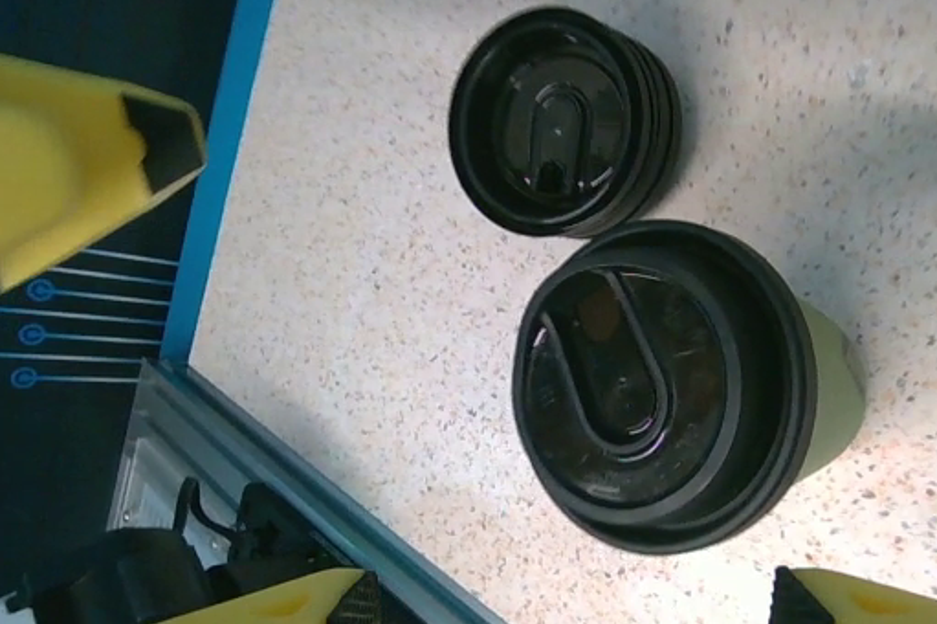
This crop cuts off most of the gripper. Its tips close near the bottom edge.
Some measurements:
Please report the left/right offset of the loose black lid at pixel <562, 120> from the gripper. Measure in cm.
0.3cm left
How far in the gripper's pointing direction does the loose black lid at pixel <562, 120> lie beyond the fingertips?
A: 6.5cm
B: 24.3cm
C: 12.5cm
B
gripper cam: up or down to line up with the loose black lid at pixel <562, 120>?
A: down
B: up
B
